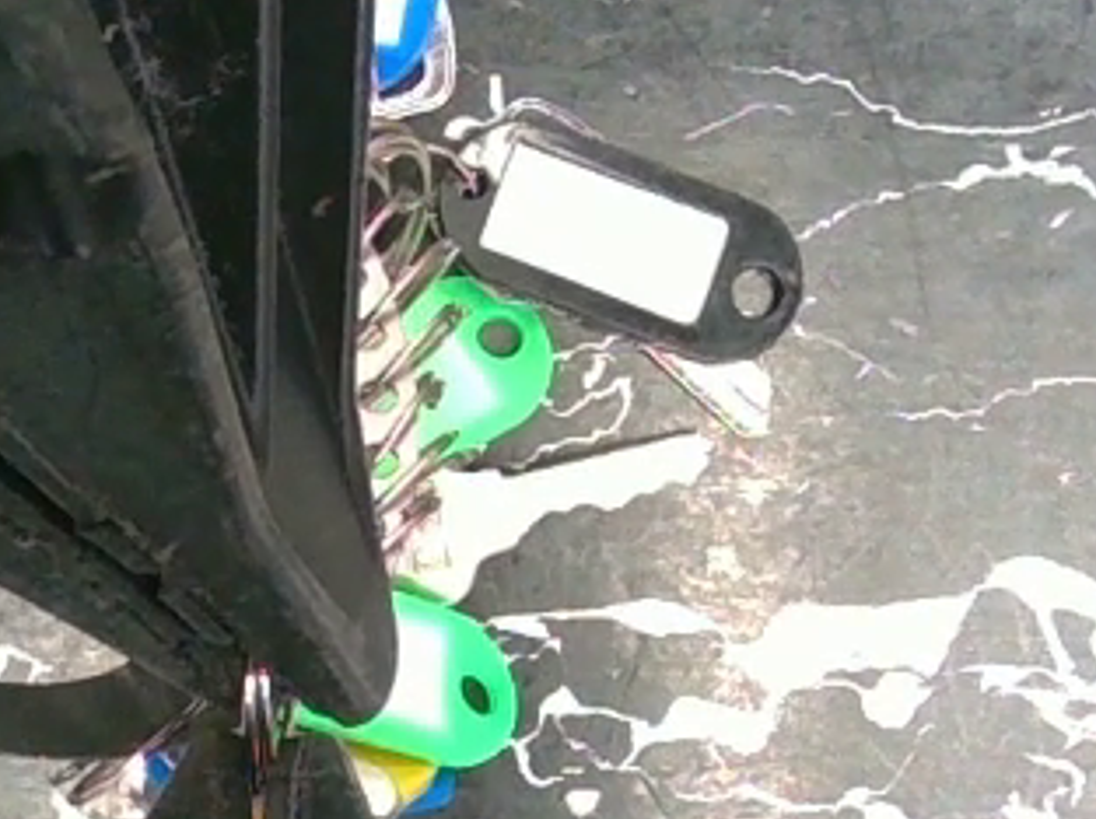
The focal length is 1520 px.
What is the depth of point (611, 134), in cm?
19.7
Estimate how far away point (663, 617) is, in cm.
20.3
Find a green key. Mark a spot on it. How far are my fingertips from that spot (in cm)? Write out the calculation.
Where the fingertips would meet: pixel (265, 766), depth ≈ 14.9 cm
Green key: pixel (439, 726), depth ≈ 19.3 cm
Forward = object depth - fingertip depth = 19.3 - 14.9 = 4.4 cm
Right of the fingertips ≈ 2.0 cm
Down from the fingertips ≈ 0.0 cm
Distance = √(forward² + right² + down²) = √(4.4² + 2.0² + 0.0²) = 4.8 cm
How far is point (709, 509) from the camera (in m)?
0.201
